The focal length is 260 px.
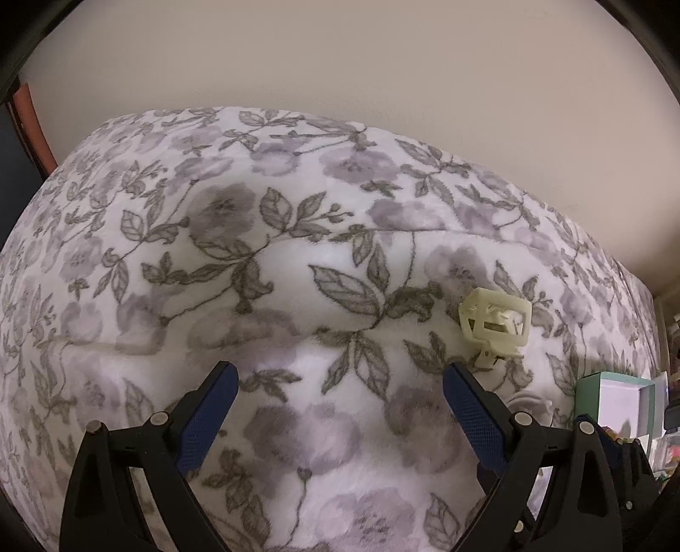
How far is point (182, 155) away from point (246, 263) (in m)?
0.19

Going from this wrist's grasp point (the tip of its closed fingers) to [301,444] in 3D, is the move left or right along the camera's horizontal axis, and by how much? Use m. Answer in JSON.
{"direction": "left", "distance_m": 0.021}

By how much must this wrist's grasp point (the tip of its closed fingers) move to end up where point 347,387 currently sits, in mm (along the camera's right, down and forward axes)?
(5, 22, 18)

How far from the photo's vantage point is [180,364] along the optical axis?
0.14 m

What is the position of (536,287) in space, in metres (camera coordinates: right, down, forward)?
(0.185, -0.004, 0.194)

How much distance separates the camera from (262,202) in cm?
20.5

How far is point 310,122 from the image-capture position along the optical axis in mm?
269

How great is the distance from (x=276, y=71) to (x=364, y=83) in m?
0.12

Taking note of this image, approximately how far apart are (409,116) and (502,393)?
12.15 inches

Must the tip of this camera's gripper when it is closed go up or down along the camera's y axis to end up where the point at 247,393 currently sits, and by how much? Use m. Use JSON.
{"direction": "down", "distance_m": 0.026}

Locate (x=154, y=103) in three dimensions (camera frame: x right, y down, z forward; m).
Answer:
(-0.338, -0.345, 0.291)

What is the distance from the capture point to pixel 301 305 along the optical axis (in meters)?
0.17

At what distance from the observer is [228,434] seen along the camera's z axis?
12.8 centimetres

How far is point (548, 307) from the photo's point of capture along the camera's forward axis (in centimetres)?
18.8

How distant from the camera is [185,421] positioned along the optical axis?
6.6cm

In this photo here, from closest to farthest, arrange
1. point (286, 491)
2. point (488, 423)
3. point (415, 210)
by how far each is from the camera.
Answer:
point (488, 423), point (286, 491), point (415, 210)

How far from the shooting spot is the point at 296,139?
0.819 ft

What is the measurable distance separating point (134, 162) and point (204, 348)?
278 millimetres

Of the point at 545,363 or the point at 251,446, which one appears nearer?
the point at 251,446

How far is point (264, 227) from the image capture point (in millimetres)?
193

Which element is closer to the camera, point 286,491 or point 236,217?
point 286,491

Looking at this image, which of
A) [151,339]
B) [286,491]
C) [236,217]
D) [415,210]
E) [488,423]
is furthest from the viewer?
[415,210]

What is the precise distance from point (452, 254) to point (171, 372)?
22.0 centimetres

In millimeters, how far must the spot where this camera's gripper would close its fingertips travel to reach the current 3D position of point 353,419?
43

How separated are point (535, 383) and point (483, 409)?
0.14 metres

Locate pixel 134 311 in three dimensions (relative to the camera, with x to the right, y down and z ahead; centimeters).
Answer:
(-15.3, 1.4, 15.2)
